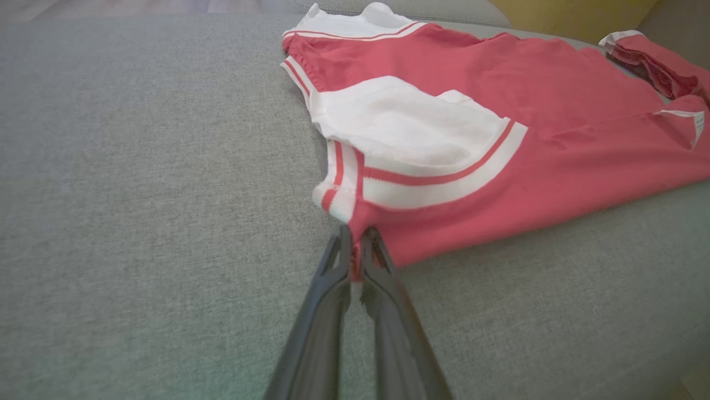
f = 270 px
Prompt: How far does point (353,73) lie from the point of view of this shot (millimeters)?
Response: 216 mm

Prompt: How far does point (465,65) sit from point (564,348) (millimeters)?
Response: 237 mm

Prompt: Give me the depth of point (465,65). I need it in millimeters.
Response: 249 mm

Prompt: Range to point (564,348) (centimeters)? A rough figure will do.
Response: 13 cm

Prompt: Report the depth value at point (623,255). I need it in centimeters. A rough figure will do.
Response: 17 cm

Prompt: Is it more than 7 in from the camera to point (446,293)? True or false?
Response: False

